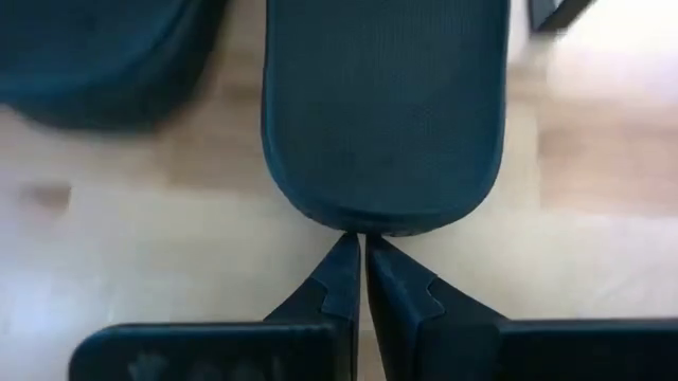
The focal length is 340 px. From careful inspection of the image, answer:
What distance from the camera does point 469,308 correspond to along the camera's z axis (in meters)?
0.061

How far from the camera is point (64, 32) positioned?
0.355 ft

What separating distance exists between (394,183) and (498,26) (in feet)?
0.185

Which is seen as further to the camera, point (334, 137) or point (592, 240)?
point (592, 240)

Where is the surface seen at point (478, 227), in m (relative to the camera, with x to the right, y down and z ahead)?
(0.050, 0.013, 0.122)

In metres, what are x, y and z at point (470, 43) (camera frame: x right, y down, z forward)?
(0.039, -0.043, 0.100)

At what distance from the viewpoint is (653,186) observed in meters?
0.122

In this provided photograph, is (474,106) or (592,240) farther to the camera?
(592,240)

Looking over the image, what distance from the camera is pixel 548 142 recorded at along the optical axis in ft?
0.415

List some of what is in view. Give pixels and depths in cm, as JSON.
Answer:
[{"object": "black slide", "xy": [382, 106], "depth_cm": 9.9}]

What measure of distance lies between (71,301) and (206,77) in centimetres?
9.5

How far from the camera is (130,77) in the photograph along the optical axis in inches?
4.16

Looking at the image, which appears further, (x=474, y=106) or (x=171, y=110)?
(x=171, y=110)

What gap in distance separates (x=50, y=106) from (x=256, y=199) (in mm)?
70

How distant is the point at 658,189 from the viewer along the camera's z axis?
0.122 m

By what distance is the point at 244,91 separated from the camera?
0.443ft

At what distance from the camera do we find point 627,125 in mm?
127

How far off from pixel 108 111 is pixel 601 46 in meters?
0.180
